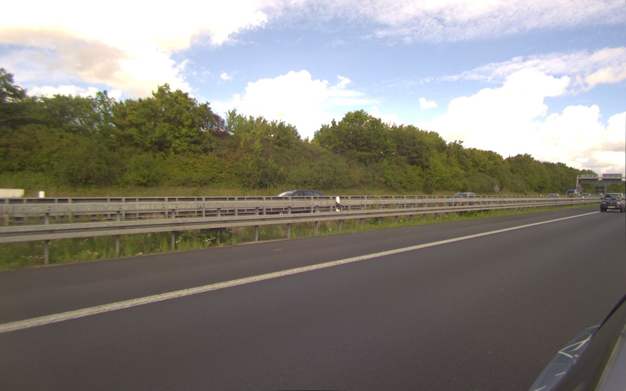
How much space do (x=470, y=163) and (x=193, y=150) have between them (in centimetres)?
6182

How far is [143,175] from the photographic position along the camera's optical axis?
3208cm

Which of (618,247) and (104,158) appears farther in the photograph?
(104,158)

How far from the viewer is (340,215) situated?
12.6m

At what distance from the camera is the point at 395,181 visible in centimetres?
5225

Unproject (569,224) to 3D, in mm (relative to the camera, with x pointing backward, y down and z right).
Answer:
(-15562, 1523, 12510)

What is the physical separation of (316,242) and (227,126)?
114ft

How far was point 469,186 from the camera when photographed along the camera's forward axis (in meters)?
66.8

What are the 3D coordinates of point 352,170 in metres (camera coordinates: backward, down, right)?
(-47.72, -2.95, 6.39)

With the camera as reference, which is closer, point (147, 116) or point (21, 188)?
point (21, 188)

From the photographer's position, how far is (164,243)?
28.6 feet

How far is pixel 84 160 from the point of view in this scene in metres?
30.2

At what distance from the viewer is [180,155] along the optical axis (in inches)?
1422

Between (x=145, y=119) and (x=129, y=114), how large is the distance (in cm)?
210

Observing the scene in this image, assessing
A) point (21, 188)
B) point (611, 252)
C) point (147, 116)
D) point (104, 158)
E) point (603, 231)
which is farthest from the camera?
point (147, 116)

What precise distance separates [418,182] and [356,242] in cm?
5206

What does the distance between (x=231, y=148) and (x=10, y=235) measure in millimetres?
34344

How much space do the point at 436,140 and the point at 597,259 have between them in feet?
215

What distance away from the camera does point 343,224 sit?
15141mm

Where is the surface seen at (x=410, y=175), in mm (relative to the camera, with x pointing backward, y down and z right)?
(-55780, -2703, 17512)

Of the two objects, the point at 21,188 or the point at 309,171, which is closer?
the point at 21,188

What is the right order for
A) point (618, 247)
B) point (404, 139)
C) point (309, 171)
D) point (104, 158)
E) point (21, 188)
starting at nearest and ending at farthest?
point (618, 247), point (21, 188), point (104, 158), point (309, 171), point (404, 139)

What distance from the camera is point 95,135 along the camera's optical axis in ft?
107
